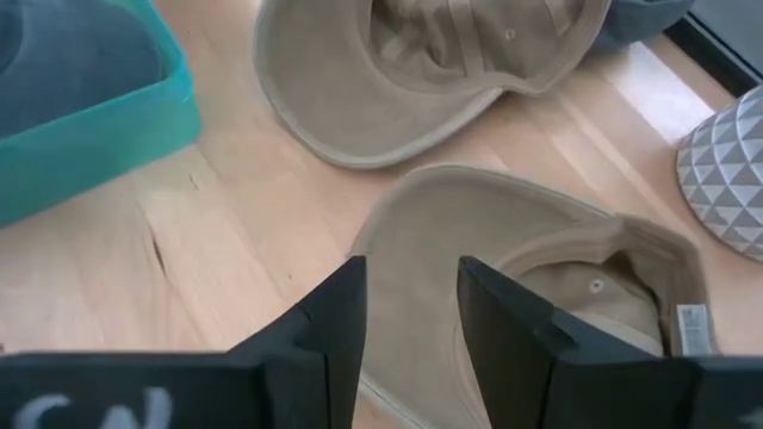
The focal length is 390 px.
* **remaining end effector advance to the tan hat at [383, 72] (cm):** 23
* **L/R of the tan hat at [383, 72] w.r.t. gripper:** left
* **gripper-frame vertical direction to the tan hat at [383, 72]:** up
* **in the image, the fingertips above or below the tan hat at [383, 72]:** below
